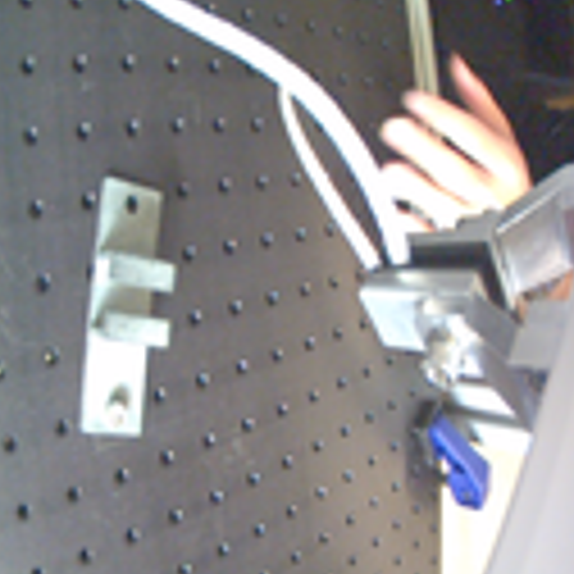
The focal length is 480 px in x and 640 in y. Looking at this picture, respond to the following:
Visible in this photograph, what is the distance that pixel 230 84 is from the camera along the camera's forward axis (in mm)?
253

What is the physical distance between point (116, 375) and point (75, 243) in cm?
4.9

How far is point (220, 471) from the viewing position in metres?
0.250

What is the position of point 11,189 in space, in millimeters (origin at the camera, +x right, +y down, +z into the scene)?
(-119, -32, 182)

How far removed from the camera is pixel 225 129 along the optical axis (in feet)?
0.824

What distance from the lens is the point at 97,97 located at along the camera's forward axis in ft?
0.677

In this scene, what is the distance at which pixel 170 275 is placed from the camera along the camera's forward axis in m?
0.202

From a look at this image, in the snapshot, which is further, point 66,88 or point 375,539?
point 375,539

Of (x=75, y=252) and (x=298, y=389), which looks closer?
(x=75, y=252)

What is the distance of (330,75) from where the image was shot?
30.1 cm

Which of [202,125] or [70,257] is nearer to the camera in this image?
[70,257]

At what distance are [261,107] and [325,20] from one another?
76 millimetres

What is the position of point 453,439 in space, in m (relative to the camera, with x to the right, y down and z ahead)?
(0.130, 0.089, 0.352)

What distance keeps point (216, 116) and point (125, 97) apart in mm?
52

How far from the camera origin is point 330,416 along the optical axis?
0.987ft

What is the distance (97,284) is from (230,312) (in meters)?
0.074

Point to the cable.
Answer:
[289,116]

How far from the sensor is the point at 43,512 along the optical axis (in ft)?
0.622
